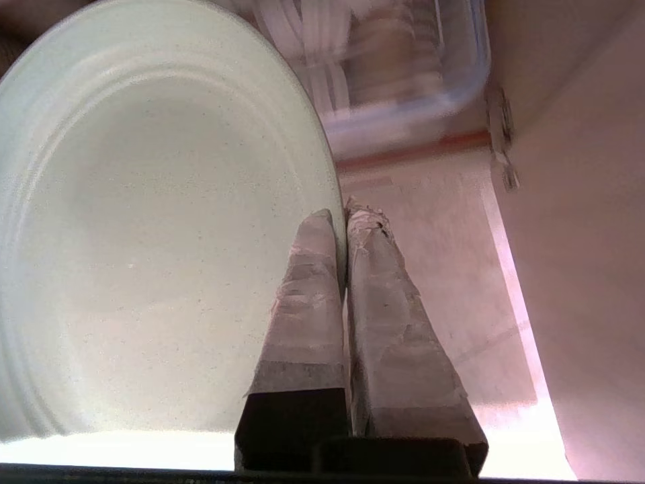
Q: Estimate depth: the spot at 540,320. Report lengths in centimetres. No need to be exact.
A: Around 49 cm.
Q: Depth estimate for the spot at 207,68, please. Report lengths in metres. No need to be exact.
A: It's roughly 0.17 m from the lens.
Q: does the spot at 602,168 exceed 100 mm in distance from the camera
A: yes
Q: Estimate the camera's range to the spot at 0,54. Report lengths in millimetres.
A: Looks like 420 mm.
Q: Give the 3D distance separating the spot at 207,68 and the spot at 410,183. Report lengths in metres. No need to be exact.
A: Estimated: 0.43 m.
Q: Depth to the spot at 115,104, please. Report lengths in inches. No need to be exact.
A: It's 7 in away.
